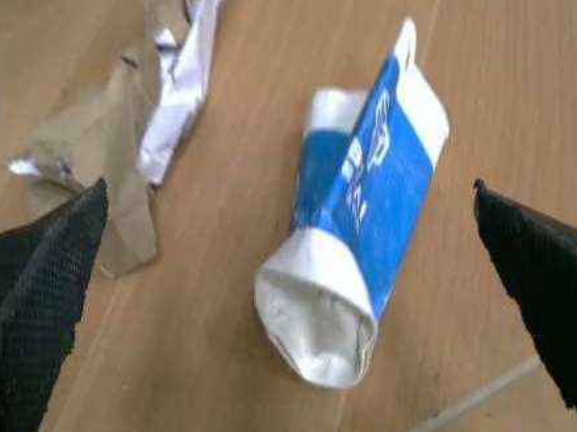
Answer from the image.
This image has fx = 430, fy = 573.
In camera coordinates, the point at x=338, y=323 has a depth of 20.1 centimetres.
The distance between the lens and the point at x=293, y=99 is 29.3 centimetres.
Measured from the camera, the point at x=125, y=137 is 24.8 centimetres away.
